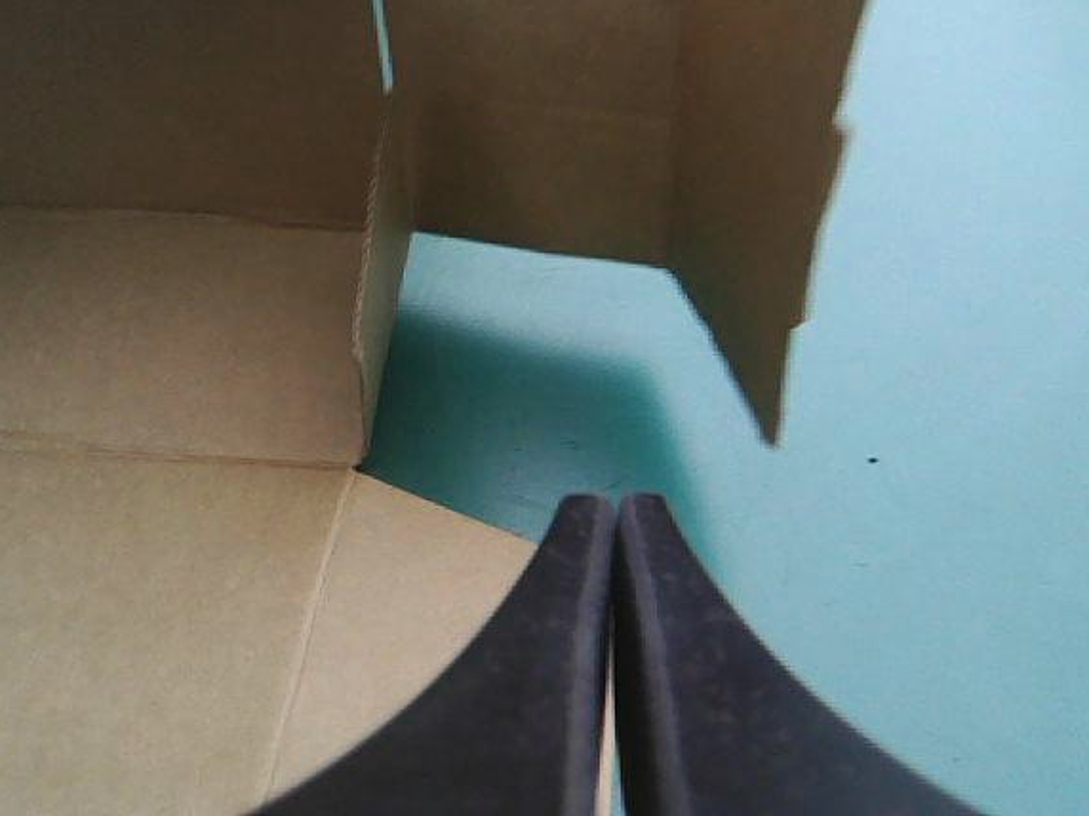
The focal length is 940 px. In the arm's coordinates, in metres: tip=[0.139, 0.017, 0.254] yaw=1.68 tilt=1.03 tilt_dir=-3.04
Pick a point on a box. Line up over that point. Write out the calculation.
Box: pixel (221, 602)
Spot straight below the gripper: below the picture
Offset right in the picture: about -0.119 m
Offset up in the picture: about 0.062 m
Picture right, in the arm's axes = (cos(yaw), sin(yaw)) = (cos(1.68), sin(1.68)) = (-0.109, 0.994)
Picture up, in the arm's axes = (-sin(yaw), cos(yaw)) = (-0.994, -0.109)
Move = offset right * picture right + offset up * picture up = -0.119 * (-0.109, 0.994) + 0.062 * (-0.994, -0.109) = (-0.049, -0.125) m
New position = tip + move = (0.139, 0.017) + (-0.049, -0.125) = (0.090, -0.108) m
Length of the move = sqrt((-0.049)^2 + (-0.125)^2) = 0.134 m
Already lined up (within 0.02 m)? 0.134 >= 0.02, so no
